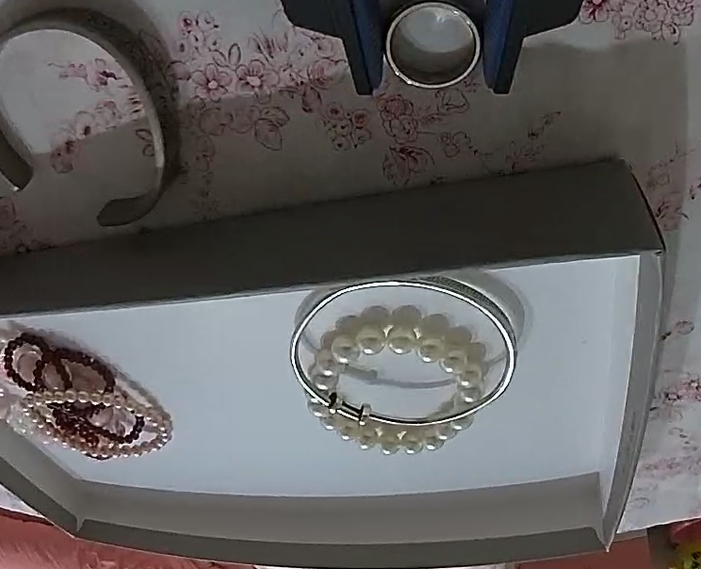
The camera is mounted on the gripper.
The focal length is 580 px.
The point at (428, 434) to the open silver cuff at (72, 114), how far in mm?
169 mm.
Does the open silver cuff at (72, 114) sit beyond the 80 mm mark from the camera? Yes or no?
Yes.
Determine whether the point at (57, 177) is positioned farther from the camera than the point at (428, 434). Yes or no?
No.
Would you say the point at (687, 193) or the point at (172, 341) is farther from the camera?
The point at (172, 341).
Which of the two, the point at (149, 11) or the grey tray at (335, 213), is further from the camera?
The grey tray at (335, 213).
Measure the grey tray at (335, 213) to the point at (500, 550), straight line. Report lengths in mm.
210 mm.
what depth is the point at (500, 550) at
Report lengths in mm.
267 mm.
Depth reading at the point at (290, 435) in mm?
249 mm.
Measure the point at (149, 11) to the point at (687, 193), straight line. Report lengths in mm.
148 mm.
